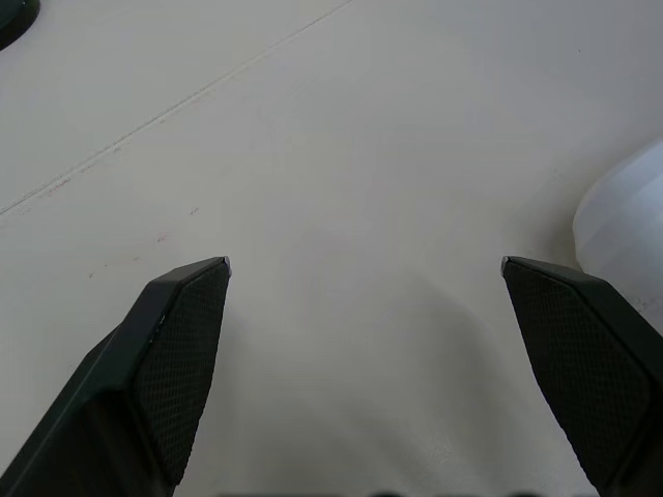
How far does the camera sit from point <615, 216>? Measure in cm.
about 11.7 centimetres
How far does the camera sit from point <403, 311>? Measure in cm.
about 12.5 centimetres
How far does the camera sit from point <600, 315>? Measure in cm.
about 6.6 centimetres
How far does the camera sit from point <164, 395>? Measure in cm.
about 6.5 centimetres
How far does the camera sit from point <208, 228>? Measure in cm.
about 14.6 centimetres
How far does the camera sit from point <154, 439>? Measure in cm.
about 6.1 centimetres
